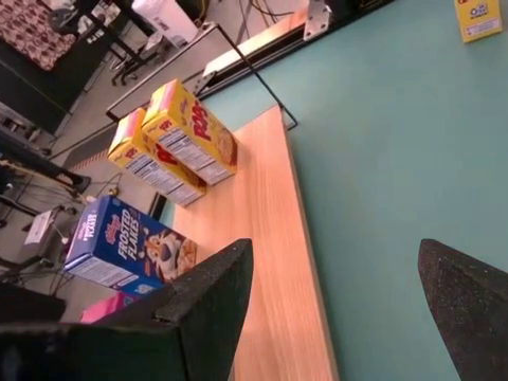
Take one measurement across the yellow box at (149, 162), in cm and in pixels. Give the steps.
Actual span: about 13.0 cm
Edge pixels: (118, 126), (186, 205)
Span in pixels = sqrt((186 - 118)^2 + (205 - 126)^2) = 104 px
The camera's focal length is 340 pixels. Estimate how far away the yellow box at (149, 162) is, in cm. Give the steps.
Depth = focal length * actual span / span in pixels = 340 * 13.0 / 104 = 42.5 cm
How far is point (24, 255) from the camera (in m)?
2.851
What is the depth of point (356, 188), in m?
0.389
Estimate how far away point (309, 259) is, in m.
0.321
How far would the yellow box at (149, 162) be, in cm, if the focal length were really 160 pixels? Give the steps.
Depth = focal length * actual span / span in pixels = 160 * 13.0 / 104 = 20.0 cm
